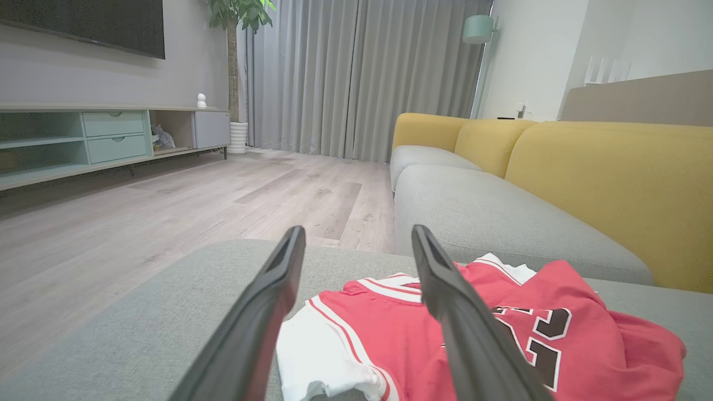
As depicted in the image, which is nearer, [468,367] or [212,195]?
[468,367]

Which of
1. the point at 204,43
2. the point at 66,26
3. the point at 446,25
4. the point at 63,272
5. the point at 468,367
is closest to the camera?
the point at 468,367

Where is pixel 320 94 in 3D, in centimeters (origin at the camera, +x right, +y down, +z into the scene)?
(-47.0, -152.3, 349.1)

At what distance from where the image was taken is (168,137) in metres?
2.208

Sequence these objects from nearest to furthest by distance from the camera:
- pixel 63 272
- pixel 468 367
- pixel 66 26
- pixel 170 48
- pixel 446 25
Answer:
pixel 468 367, pixel 63 272, pixel 66 26, pixel 170 48, pixel 446 25

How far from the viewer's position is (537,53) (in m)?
1.930

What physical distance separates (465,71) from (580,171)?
2804 millimetres

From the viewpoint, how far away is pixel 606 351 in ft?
0.739

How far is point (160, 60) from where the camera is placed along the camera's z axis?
7.199ft

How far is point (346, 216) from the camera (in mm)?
1635

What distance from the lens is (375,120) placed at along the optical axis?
3520 mm

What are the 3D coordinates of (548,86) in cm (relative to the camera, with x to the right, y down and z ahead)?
(126.0, -83.4, 174.7)

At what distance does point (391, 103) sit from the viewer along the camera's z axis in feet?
11.296

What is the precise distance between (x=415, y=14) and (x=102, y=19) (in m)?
2.954

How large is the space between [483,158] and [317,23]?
2.723 m

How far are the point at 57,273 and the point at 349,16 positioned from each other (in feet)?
11.725

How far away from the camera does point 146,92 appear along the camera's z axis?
83.36 inches

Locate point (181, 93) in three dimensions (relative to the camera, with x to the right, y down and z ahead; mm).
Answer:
(-1643, -1117, 2491)

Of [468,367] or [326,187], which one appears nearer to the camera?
[468,367]

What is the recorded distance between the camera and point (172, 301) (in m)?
0.307

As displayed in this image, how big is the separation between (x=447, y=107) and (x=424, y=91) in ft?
1.129

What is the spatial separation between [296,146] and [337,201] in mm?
2141

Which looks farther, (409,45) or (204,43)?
(409,45)
